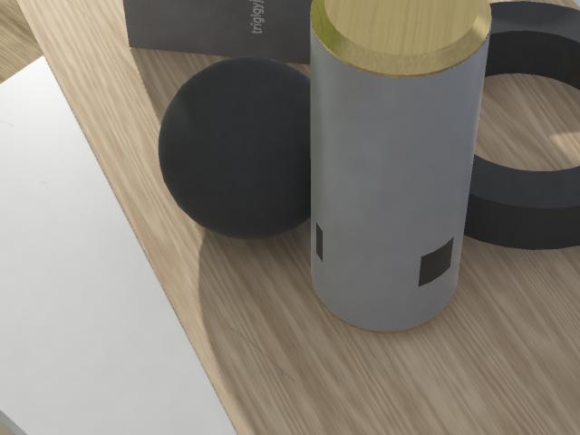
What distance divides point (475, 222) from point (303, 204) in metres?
0.07

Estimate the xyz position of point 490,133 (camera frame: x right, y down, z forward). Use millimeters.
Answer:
(80, -34, 548)

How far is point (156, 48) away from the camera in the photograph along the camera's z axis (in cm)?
58.0

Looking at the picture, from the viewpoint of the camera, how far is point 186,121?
0.47 metres

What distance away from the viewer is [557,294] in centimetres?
49.6

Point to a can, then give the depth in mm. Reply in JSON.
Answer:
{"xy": [392, 153], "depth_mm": 410}

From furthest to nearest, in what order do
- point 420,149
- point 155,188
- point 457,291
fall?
point 155,188
point 457,291
point 420,149

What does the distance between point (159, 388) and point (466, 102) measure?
0.497ft

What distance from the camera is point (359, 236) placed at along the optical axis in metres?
0.44

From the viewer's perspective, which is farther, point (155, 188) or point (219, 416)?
point (155, 188)

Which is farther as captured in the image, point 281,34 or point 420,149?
point 281,34

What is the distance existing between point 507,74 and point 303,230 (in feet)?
0.39

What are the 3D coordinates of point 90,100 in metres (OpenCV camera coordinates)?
(-0.082, -0.048, 0.563)

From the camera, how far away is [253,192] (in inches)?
18.50

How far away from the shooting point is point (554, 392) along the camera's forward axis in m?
0.47

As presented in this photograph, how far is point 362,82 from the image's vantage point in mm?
390

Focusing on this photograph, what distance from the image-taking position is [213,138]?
0.47 m

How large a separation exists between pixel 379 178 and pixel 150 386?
0.12 m
